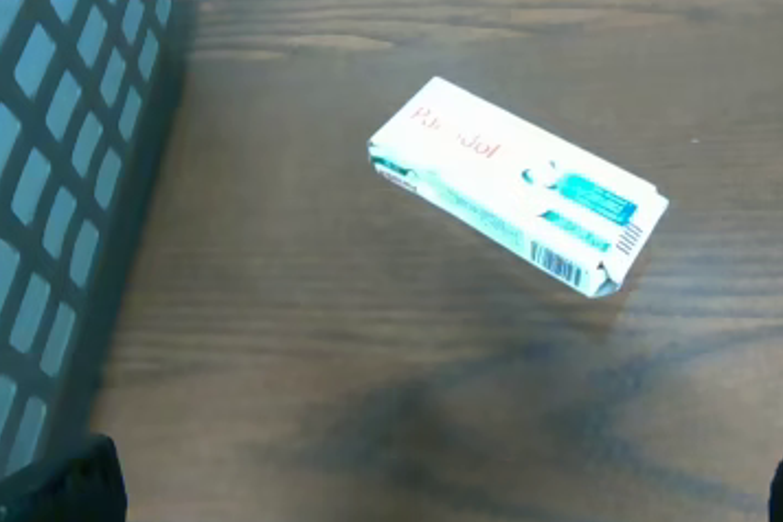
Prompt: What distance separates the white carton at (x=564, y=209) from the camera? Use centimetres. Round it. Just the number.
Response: 30

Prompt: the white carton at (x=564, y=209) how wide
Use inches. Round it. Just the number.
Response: 2

